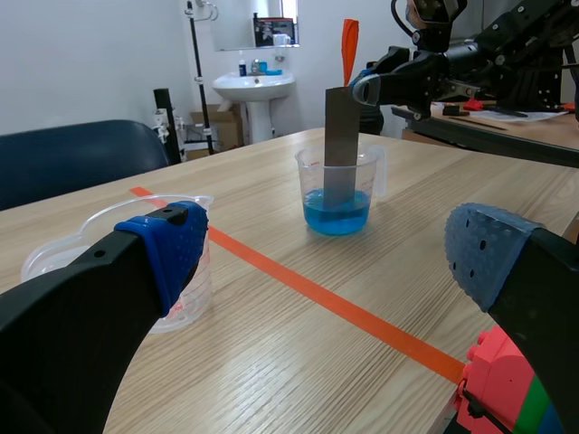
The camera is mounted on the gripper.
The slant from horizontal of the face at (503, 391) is 81°.
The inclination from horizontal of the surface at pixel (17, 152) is 67°.
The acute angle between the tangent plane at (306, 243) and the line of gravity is 90°.
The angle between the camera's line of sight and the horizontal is 26°.
